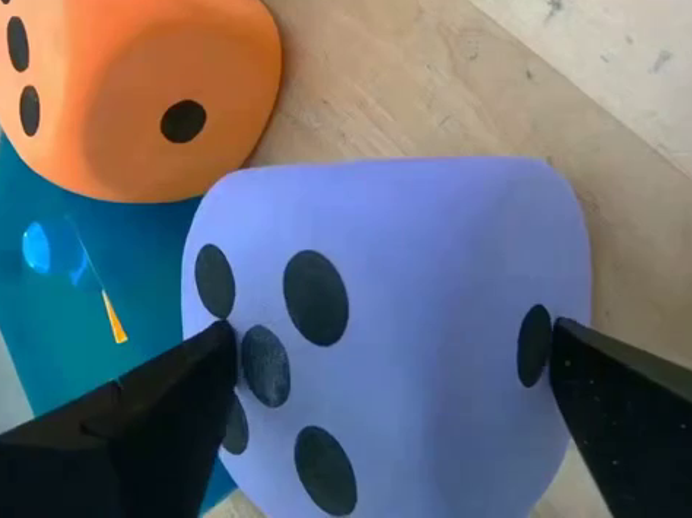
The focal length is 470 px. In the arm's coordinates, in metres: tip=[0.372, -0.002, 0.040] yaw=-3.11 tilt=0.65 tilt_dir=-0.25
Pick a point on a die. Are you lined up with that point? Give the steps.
Die: pixel (387, 329)
Going straight down, the gripper lands at: (390, 338)
Gap right in the image ≈ 0.015 m
Gap up in the image ≈ 0.014 m
Image right, in the arm's axes = (cos(yaw), sin(yaw)) = (cos(-3.11), sin(-3.11)) = (-1.000, -0.032)
Image up, in the arm's axes = (-sin(yaw), cos(yaw)) = (0.032, -1.000)
Move = gap right × image right + gap up × image up = 0.015 × (-1.000, -0.032) + 0.014 × (0.032, -1.000) = (-0.015, -0.014) m
New position = tip + move = (0.372, -0.002) + (-0.015, -0.014) = (0.357, -0.016) m
Length of the move = √((-0.015)² + (-0.014)²) = 0.021 m
Lined up (within 0.02 m)? 0.021 ≥ 0.02, so no
